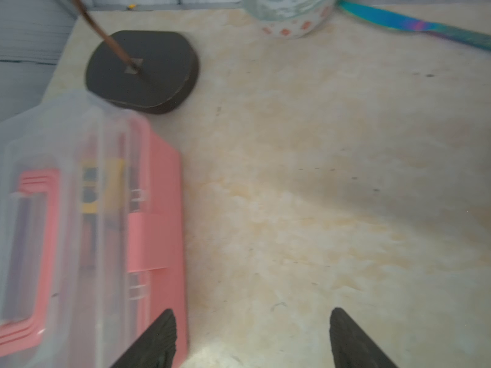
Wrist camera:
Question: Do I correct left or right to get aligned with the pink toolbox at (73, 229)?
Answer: left

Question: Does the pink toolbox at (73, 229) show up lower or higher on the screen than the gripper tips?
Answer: higher

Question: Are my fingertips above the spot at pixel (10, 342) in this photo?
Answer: yes

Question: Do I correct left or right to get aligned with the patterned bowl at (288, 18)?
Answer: right

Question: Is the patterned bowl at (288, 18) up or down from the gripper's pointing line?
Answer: up

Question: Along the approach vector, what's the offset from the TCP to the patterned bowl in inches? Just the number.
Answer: 9.3

